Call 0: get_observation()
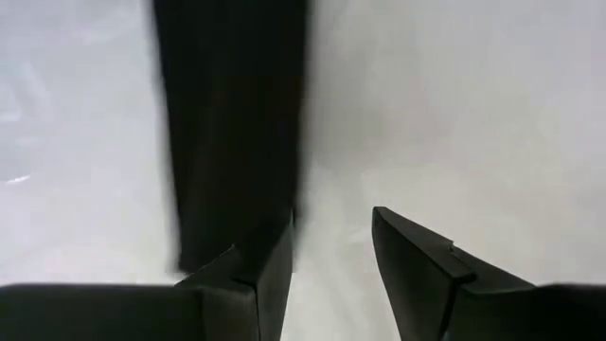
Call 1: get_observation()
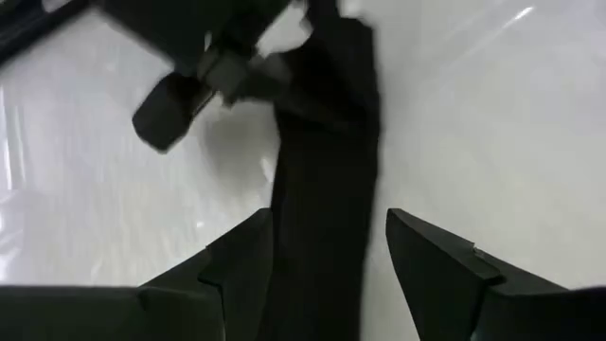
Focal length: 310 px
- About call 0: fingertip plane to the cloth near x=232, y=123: 3.8 in
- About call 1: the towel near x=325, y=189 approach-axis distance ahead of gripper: 4.1 in
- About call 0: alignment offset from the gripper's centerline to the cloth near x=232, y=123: left by 2.2 in; up by 0.7 in
